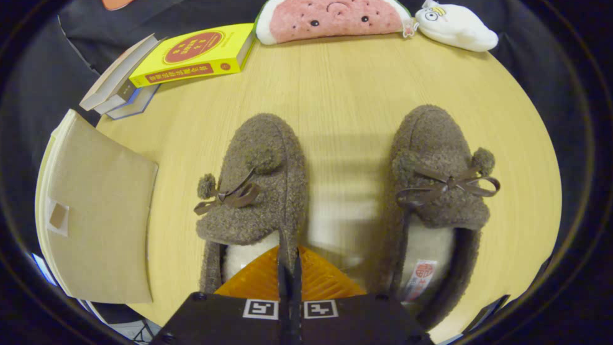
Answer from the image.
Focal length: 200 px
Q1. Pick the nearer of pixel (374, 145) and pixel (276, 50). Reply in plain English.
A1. Of pixel (276, 50) and pixel (374, 145), the one nearer the lens is pixel (374, 145).

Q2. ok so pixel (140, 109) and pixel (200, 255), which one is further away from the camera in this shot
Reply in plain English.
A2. Depth comparison of pixel (140, 109) and pixel (200, 255): the farther is pixel (140, 109).

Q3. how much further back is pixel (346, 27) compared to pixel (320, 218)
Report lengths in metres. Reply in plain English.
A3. The extra depth of pixel (346, 27) over pixel (320, 218) is 0.078 meters.

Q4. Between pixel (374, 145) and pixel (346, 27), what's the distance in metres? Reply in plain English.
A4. The estimated distance from pixel (346, 27) to pixel (374, 145) is 0.264 meters.

